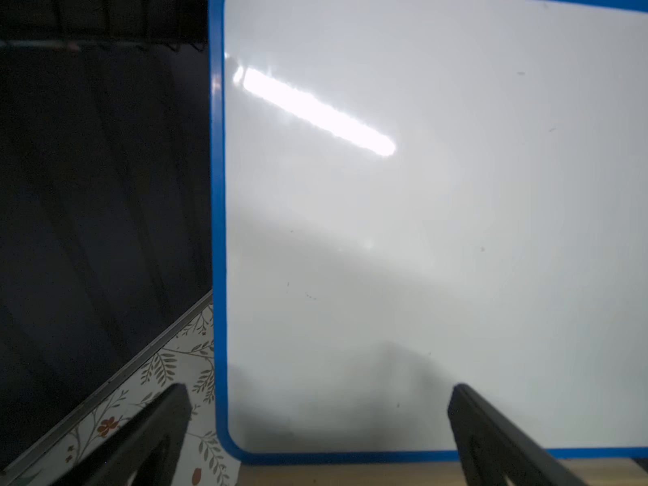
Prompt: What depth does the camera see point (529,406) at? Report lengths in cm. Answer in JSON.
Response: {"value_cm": 14.8}

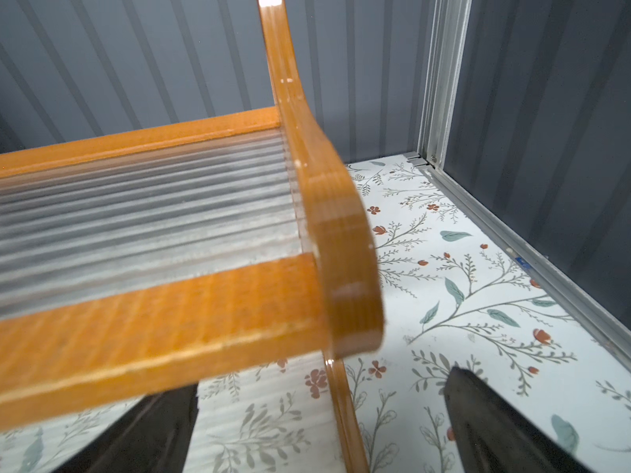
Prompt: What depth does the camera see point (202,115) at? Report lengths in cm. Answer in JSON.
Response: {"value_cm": 43.2}

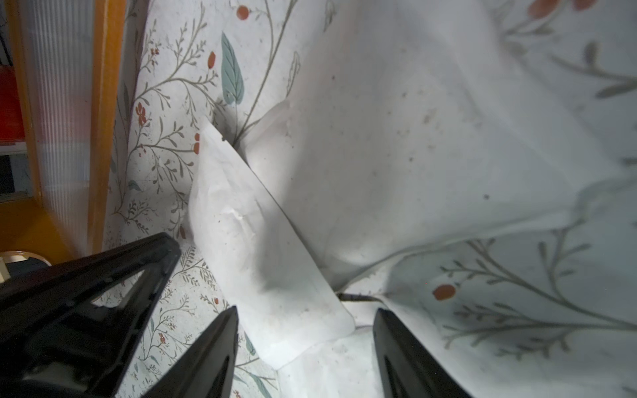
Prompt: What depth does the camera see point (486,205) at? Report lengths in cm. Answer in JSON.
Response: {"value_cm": 7.5}

